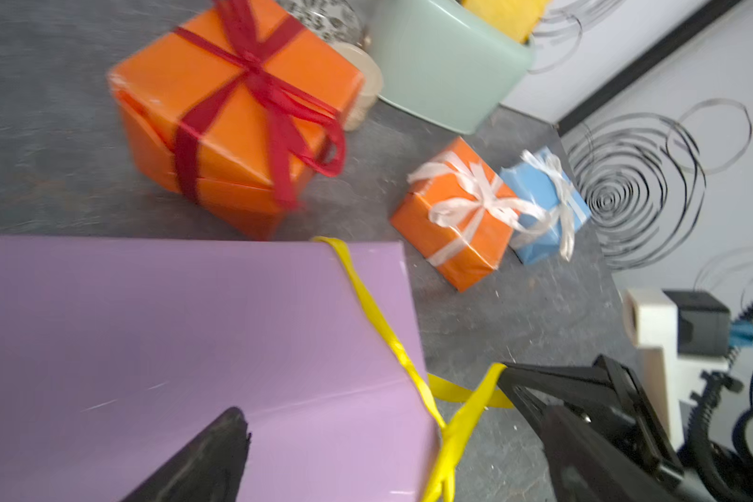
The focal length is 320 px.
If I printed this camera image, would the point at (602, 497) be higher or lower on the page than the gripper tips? Lower.
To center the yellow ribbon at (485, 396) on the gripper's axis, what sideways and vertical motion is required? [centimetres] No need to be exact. 7 centimetres right and 12 centimetres down.
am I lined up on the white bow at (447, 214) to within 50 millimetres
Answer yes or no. No.
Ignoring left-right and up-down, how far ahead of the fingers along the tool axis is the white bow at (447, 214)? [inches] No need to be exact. 11 inches.
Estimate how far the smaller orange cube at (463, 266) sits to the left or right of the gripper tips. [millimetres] 89 millimetres right.
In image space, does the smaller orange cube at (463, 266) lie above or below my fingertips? Above.
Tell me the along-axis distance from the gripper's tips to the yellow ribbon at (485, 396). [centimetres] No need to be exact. 10 centimetres.
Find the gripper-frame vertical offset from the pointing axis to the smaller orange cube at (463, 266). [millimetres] 119 millimetres down.
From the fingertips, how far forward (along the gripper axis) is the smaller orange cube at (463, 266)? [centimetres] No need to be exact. 28 centimetres.
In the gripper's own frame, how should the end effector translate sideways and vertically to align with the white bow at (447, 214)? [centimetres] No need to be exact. 6 centimetres right and 5 centimetres down.
